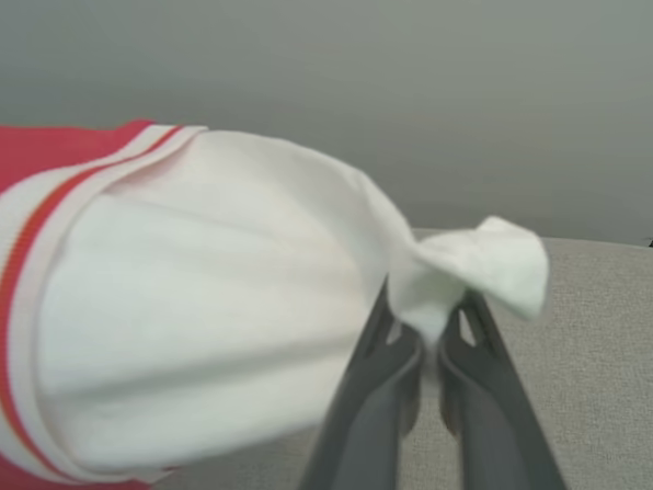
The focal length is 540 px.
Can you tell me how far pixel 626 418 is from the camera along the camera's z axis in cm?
32.5

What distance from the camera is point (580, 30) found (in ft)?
1.422

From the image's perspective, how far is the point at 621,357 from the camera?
0.349 metres

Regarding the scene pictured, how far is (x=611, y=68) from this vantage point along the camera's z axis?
1.495 ft

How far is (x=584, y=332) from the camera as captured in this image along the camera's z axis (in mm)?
360

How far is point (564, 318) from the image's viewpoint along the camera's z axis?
14.50 inches

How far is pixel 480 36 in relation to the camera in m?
0.452

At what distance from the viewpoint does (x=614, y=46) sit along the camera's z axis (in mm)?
439
